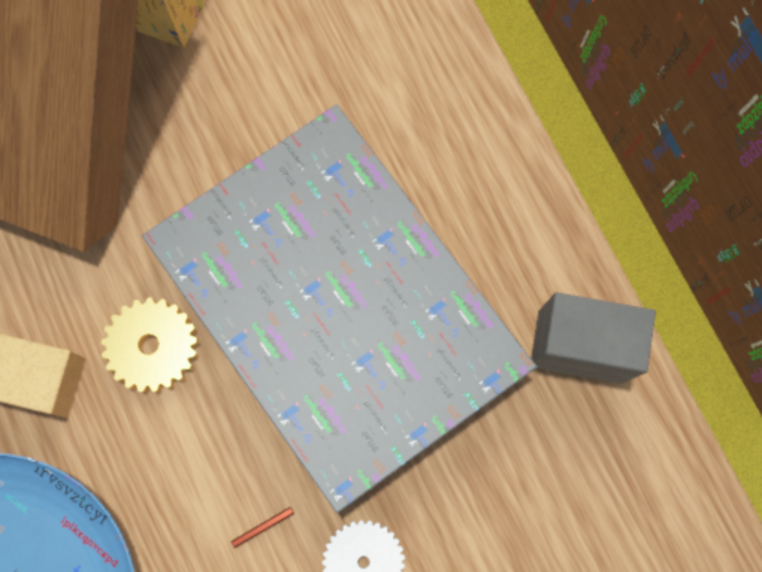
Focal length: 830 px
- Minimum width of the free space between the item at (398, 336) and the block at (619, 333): 5 mm
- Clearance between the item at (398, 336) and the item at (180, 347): 6 mm
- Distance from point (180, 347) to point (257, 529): 119 mm
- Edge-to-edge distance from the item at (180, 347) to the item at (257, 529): 99 mm
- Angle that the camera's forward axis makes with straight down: 14 deg
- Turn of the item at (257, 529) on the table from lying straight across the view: 30 deg
